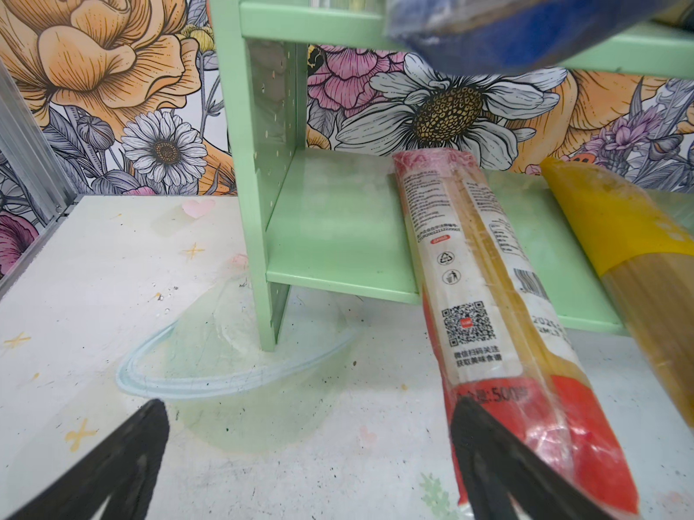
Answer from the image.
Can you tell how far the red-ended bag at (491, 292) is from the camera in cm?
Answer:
18.1
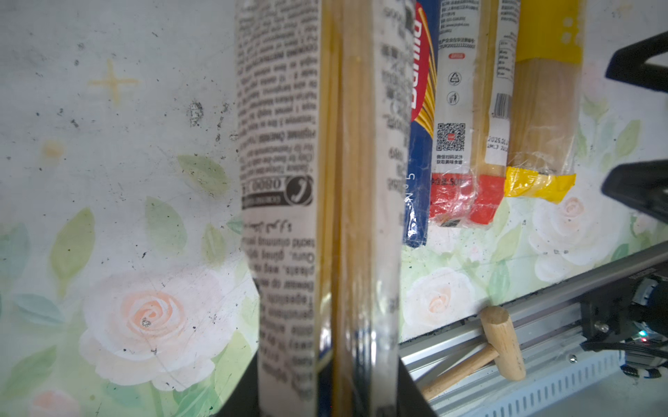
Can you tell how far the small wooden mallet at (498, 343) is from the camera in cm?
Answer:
24.9
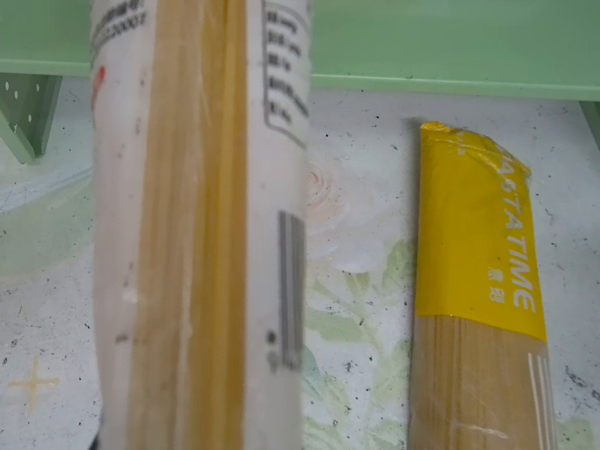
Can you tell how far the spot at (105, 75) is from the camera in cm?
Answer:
7.1
